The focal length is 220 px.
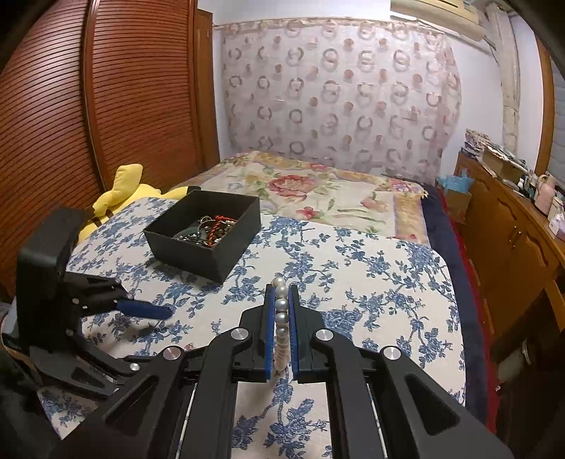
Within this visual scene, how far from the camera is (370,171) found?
1.91 metres

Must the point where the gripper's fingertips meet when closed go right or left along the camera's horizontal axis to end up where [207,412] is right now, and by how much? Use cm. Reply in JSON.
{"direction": "left", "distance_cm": 2.1}

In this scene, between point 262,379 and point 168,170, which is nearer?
point 262,379

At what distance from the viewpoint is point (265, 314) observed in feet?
0.31

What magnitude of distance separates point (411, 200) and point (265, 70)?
5.777 feet

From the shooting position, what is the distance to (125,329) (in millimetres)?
198

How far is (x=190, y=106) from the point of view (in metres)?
1.09

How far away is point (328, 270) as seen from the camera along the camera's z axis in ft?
0.91

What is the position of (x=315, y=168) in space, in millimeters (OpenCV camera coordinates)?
(217, -450, 1339)

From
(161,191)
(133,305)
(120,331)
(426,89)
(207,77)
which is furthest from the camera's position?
(207,77)

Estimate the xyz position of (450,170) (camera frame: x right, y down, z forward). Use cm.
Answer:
(162.2, -65.3, 155.0)

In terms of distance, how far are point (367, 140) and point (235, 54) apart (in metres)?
1.59

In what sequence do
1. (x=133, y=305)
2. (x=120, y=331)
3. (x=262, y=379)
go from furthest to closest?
1. (x=120, y=331)
2. (x=133, y=305)
3. (x=262, y=379)

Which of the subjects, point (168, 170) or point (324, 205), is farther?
point (168, 170)

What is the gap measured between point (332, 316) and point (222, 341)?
17.3 centimetres

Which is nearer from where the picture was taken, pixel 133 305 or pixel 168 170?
pixel 133 305

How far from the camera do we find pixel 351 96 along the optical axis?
1563 millimetres

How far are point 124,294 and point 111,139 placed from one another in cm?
93.3

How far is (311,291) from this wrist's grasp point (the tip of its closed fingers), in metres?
0.13

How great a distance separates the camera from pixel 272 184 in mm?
1168

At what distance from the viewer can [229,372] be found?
60 millimetres

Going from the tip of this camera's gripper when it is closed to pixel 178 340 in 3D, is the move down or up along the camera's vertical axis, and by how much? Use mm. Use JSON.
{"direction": "down", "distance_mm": 73}

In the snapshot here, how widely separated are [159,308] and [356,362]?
201 mm

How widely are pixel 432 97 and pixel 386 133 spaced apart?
23.82 inches

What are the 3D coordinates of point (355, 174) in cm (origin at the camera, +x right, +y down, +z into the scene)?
(46.2, -40.0, 127.2)

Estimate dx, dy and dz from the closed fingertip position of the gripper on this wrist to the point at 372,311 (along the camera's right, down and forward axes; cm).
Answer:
(10.2, 4.6, 9.3)

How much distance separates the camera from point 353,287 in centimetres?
25.3
